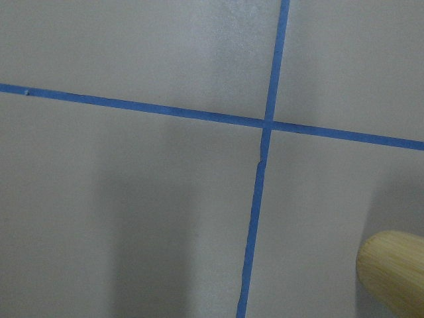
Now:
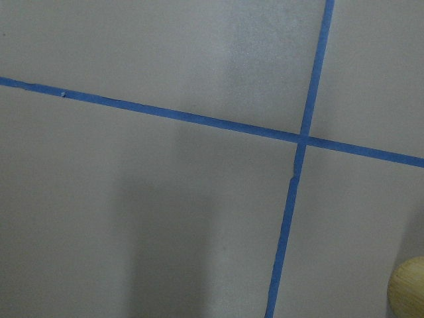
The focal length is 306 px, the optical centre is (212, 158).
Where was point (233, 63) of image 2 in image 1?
[196, 53]
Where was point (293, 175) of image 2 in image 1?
[260, 159]
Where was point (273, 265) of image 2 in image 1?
[245, 249]
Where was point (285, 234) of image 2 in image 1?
[255, 218]
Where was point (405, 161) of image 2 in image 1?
[366, 140]
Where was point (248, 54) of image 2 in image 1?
[210, 43]
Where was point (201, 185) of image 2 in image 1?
[170, 175]
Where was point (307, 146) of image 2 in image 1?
[272, 131]
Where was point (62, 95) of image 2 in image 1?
[26, 93]
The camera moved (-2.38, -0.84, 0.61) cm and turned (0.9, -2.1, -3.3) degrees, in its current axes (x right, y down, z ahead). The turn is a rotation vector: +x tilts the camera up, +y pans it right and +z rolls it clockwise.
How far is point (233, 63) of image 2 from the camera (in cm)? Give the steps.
Same point in image 1: (196, 53)
Lens distortion: small
With the camera's turn undone = (196, 53) rotated by (-0.9, 2.1, 3.3) degrees = (213, 58)
Parallax in x = 213 - 233 = -20 px
Pixels from centre = 213 - 212 = 1 px
Depth = (focal length × move right - pixels from centre × move ahead) / parallax = (306 × (-2.38) - 1 × 0.61) / (-20) = (-728.28 - 0.61) / (-20) = -728.89 / (-20) = 36.4 cm
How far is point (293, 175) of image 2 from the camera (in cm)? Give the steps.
Same point in image 1: (260, 159)
Lens distortion: small
With the camera's turn undone = (260, 159) rotated by (-0.9, 2.1, 3.3) degrees = (271, 167)
Parallax in x = 271 - 293 = -22 px
Pixels from centre = 271 - 212 = 59 px
Depth = (focal length × move right - pixels from centre × move ahead) / parallax = (306 × (-2.38) - 59 × 0.61) / (-22) = (-728.28 - 35.99) / (-22) = -764.27 / (-22) = 34.7 cm
